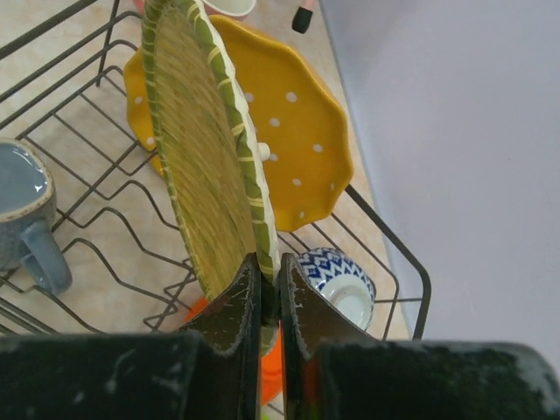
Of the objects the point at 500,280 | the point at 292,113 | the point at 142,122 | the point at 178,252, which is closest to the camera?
the point at 292,113

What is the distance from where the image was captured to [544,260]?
438 millimetres

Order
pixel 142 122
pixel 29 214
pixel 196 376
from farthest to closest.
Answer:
pixel 142 122
pixel 29 214
pixel 196 376

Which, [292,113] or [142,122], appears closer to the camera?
[292,113]

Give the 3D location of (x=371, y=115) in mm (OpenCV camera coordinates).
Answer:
(146, -150, 602)

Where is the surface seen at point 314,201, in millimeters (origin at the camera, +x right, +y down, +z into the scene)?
(29, -7, 322)

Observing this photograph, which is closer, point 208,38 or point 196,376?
point 196,376

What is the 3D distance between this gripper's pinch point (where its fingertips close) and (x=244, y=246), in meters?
0.023

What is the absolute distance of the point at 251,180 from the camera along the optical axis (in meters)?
0.115

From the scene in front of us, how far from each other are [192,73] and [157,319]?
23.7 centimetres

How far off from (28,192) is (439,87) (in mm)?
499

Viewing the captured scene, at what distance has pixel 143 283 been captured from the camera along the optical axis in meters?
0.335

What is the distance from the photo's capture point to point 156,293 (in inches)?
13.33

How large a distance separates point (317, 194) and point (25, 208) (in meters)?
0.203

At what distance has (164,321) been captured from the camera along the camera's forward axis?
337mm

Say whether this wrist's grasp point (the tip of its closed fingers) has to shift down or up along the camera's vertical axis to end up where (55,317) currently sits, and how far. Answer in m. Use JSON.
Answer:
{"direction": "down", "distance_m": 0.061}

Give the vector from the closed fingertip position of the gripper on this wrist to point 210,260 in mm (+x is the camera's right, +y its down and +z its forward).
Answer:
(-38, 8, 71)

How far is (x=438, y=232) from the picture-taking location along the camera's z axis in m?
0.534

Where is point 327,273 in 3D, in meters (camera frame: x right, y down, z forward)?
(0.047, 0.062, 0.372)

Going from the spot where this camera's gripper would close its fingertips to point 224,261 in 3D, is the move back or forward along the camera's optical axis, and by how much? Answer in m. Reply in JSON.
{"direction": "forward", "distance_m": 0.052}

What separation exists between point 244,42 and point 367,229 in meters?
0.373

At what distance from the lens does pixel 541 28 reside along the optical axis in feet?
1.380

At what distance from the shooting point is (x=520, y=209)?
45.3 centimetres

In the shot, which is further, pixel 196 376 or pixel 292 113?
pixel 292 113

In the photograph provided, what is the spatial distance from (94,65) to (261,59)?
0.200m

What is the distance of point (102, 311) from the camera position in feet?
1.014

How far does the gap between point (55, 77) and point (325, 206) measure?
0.856 feet
